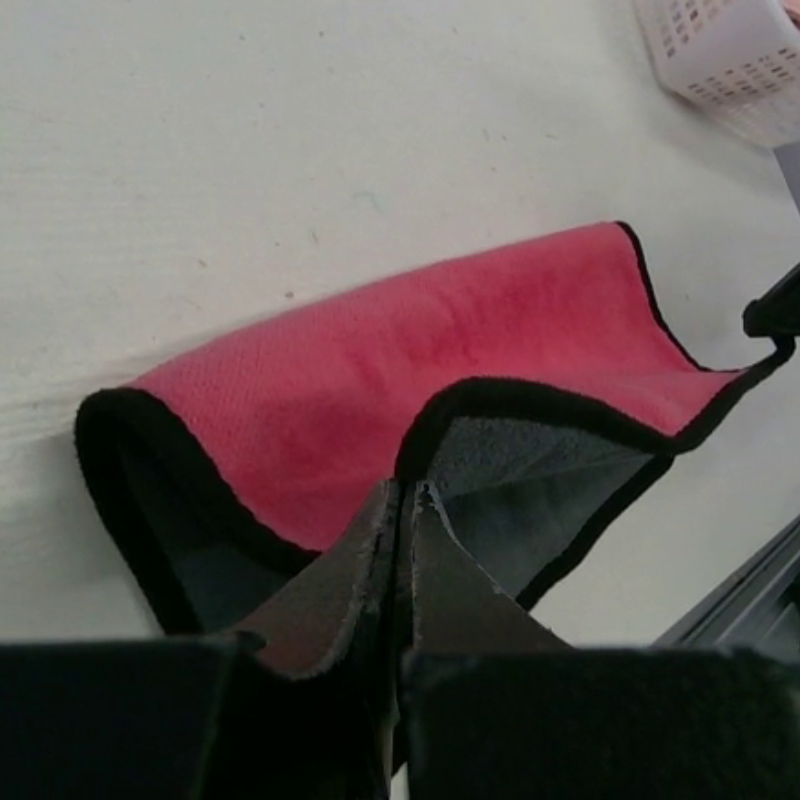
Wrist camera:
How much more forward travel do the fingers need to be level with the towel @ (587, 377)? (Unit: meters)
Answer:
0.134 m
